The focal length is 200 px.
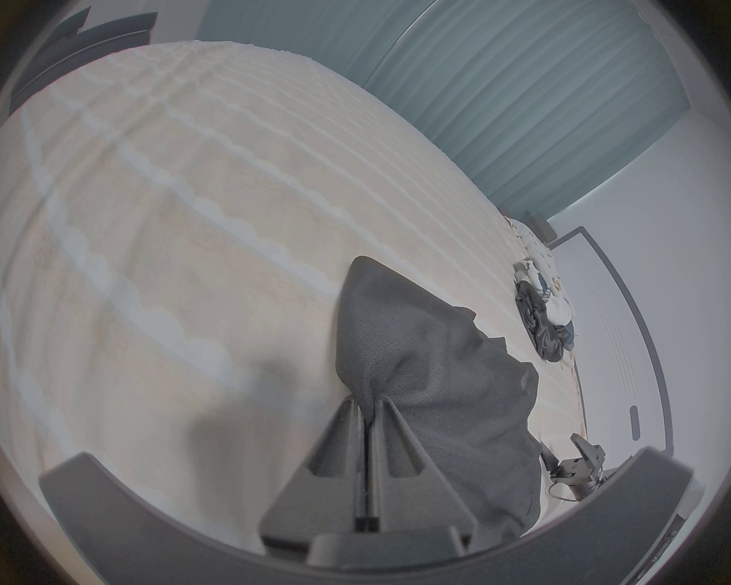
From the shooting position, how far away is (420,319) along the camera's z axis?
158mm

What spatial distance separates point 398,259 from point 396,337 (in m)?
0.10

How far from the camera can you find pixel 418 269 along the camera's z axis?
215 millimetres

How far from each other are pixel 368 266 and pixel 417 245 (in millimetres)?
113

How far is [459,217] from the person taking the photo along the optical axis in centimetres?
41.9

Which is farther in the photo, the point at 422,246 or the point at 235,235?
the point at 422,246

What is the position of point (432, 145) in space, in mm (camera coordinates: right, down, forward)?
(328, -715, 830)

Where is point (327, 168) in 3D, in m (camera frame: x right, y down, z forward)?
(-0.043, -0.141, 0.207)

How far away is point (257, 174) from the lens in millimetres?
146

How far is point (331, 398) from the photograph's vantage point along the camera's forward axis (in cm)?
10.5

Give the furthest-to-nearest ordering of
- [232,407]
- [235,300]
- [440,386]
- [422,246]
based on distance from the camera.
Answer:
1. [422,246]
2. [440,386]
3. [235,300]
4. [232,407]

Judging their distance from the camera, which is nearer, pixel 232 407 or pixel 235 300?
pixel 232 407

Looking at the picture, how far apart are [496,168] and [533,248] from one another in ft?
2.31

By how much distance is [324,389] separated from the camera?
106 mm

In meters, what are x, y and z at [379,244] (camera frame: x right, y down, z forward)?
(0.014, -0.047, 0.195)

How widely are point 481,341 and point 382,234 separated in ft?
0.52

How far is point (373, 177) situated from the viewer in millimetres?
257

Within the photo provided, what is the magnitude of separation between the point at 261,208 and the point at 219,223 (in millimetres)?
35

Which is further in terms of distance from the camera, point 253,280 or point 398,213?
point 398,213

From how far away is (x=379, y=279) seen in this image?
149 mm

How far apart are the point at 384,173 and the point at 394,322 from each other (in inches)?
10.06

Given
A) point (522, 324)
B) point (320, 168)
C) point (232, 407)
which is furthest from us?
point (522, 324)

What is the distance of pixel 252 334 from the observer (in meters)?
0.10
